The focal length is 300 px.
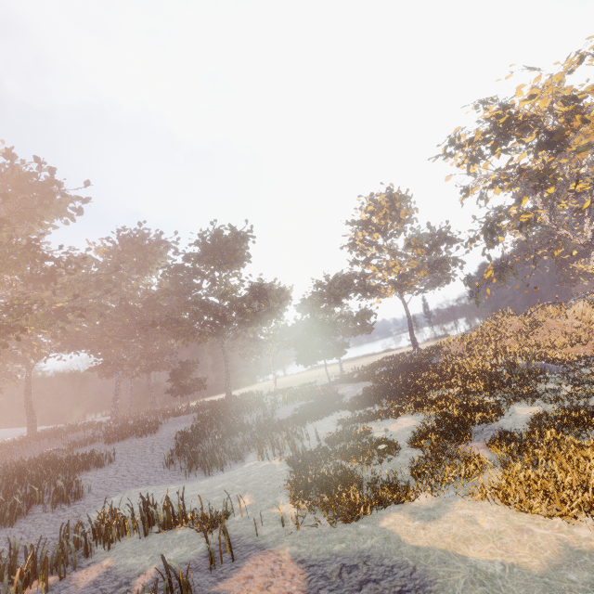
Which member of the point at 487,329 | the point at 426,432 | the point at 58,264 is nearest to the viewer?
the point at 426,432

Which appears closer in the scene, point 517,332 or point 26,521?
point 26,521

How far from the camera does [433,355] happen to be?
40.0 meters

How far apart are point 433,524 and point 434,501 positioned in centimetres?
123

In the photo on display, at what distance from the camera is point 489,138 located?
90.2 ft

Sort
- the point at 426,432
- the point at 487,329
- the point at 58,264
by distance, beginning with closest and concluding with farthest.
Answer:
1. the point at 426,432
2. the point at 58,264
3. the point at 487,329

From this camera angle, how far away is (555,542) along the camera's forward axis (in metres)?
6.61

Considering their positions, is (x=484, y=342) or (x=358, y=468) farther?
(x=484, y=342)

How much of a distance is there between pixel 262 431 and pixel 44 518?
497 inches

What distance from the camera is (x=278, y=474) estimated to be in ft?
45.5

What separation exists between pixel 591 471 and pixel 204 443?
22656 millimetres

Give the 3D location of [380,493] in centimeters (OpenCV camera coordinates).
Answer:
(273, 645, 976)

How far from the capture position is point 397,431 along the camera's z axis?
1605 centimetres

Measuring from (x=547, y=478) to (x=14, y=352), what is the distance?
60818 millimetres

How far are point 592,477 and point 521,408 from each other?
25.7ft

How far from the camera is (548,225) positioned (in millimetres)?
33969

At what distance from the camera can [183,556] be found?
9.23 m

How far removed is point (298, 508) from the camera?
10.4 m

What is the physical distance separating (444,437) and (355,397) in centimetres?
1339

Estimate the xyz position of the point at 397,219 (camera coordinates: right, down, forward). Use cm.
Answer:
(1906, -1467, 5622)

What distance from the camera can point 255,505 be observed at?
450 inches

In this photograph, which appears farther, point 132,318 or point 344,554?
point 132,318

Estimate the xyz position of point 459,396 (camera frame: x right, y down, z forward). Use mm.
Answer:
(10369, 6351, 18906)
